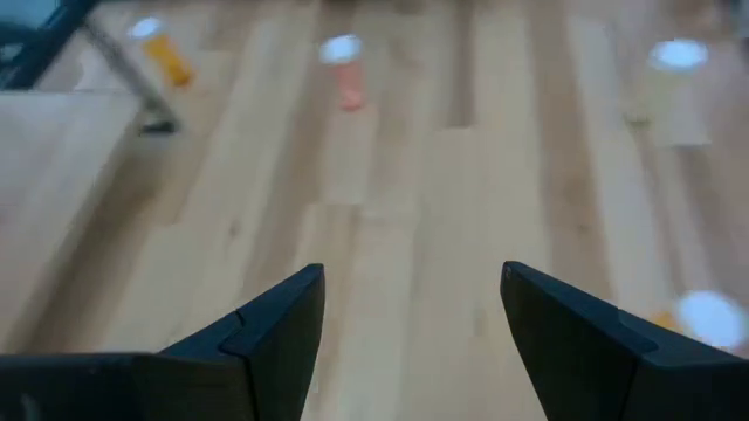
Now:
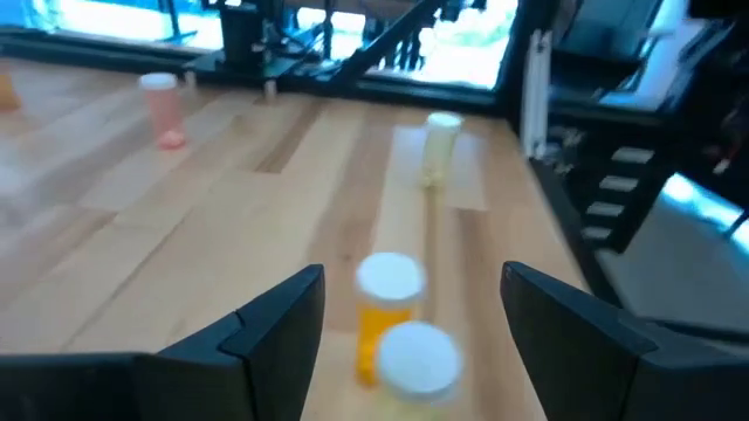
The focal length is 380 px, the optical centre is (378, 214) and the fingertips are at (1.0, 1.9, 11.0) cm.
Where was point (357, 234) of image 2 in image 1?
[584, 196]
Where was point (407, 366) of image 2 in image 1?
out of view
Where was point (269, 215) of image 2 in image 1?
[491, 185]
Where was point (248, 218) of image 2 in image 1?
[473, 191]
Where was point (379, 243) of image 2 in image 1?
[607, 206]
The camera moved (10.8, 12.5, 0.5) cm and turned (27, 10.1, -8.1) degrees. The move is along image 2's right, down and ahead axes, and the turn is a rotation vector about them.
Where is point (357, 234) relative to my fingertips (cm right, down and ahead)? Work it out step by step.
Same point in image 1: (584, 196)
Lens distortion: small
Corrected for the turn = (584, 196) rotated by (-27, -10.1, 8.1) degrees = (508, 406)
Parallax in y = 406 - 234 = 172 px
Pixels from centre = 406 - 214 = 192 px
Depth = (focal length * move down - pixels from centre * move ahead) / parallax = (380 * 12.5 - 192 * 0.5) / 172 = (4750 - 96) / 172 = 4654 / 172 = 27.1 cm
Right of the camera = (x - centre x) * depth / focal length = (357 - 378) * 27.1 / 380 = -1.5 cm
Down from the camera = (y - centre y) * depth / focal length = (234 - 214) * 27.1 / 380 = 1.4 cm
Offset = (right, down, depth) - fingertips = (-1.5, 1.4, 27.1) - (1.0, 1.9, 11.0) = (-2.5, -0.5, 16.1) cm
Is that point where the fingertips would close? no
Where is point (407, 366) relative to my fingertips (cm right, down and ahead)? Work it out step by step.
Same point in image 1: out of view, so can't triangulate
Depth by eye: about 11.5 cm
Right of the camera = (x - centre x) * depth / focal length = (407 - 378) * 11.5 / 380 = 0.9 cm
Down from the camera = (y - centre y) * depth / focal length = (366 - 214) * 11.5 / 380 = 4.6 cm
Offset = (right, down, depth) - fingertips = (0.9, 4.6, 11.5) - (1.0, 1.9, 11.0) = (-0.1, 2.7, 0.5) cm
Is that point where the fingertips would close? no
